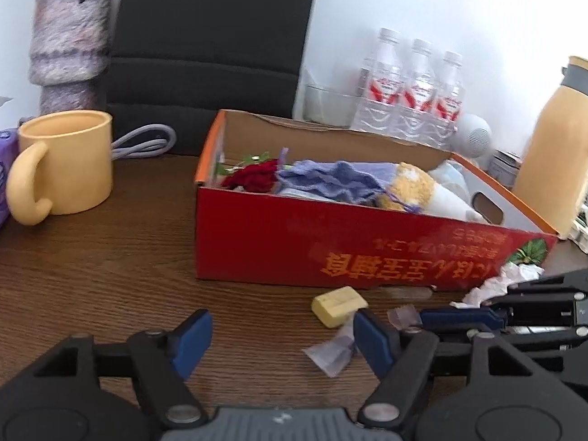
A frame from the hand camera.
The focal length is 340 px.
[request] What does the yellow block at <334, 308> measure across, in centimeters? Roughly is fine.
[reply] 2 centimetres
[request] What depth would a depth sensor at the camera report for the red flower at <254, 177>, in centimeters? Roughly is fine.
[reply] 32 centimetres
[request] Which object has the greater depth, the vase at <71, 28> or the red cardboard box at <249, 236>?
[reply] the vase
